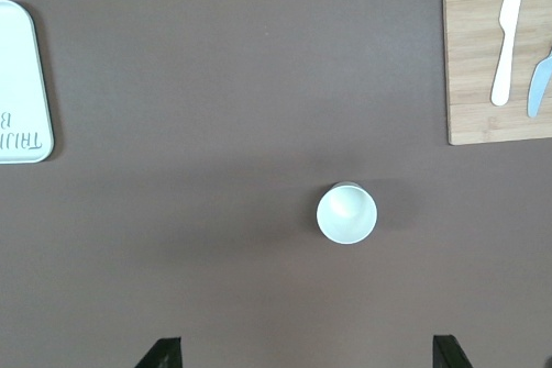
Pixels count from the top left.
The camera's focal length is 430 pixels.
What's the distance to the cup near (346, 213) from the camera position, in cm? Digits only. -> 59.9
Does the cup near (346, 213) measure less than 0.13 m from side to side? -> yep
